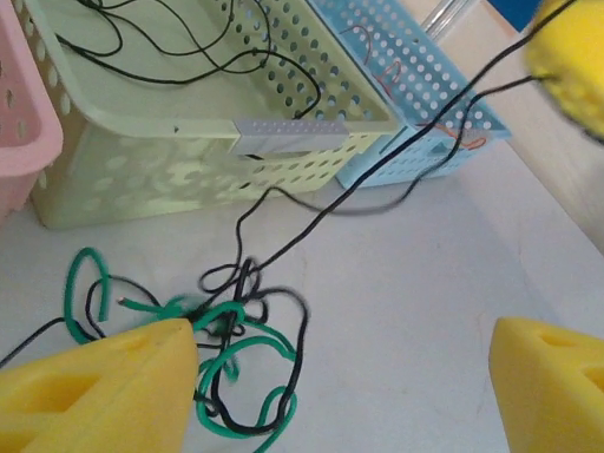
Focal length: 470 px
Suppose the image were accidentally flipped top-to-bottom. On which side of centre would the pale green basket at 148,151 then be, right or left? Left
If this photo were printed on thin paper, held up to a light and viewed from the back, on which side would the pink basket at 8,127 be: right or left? Right
